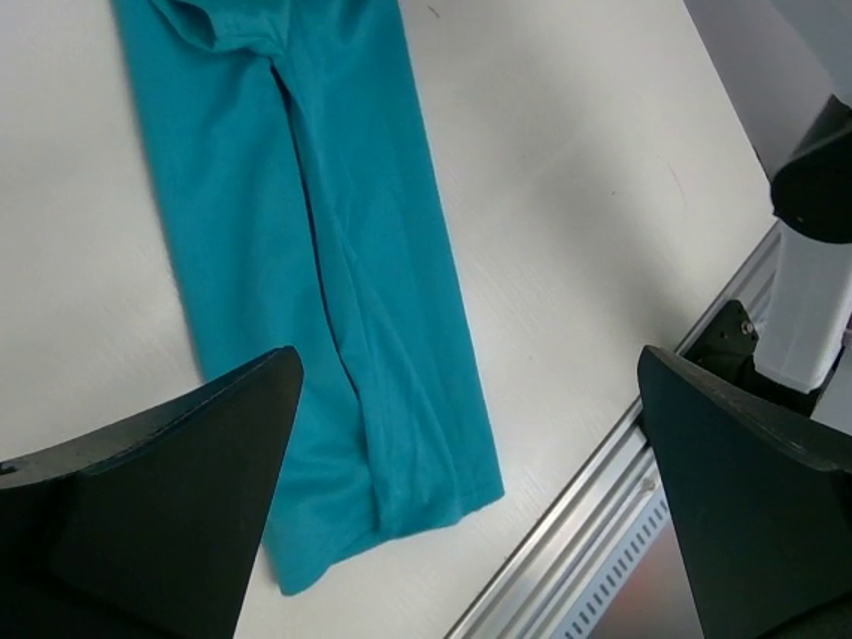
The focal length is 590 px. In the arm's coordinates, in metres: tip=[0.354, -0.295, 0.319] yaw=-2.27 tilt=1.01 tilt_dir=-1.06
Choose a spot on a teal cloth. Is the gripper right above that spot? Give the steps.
Teal cloth: pixel (279, 108)
Where the gripper would land: (263, 326)
Gap right in the picture ~ 0.009 m
Gap up in the picture ~ 0.155 m
Picture right, in the arm's axes = (cos(yaw), sin(yaw)) = (cos(-2.27), sin(-2.27)) = (-0.644, -0.765)
Picture up, in the arm's axes = (-sin(yaw), cos(yaw)) = (0.765, -0.644)
Move = gap right * picture right + gap up * picture up = 0.009 * (-0.644, -0.765) + 0.155 * (0.765, -0.644) = (0.113, -0.107) m
Goal = tip + move = (0.354, -0.295) + (0.113, -0.107) = (0.467, -0.402) m
Length of the move = sqrt(0.113**2 + (-0.107)**2) = 0.156 m
Lined up (within 0.02 m)? 0.156 >= 0.02, so no
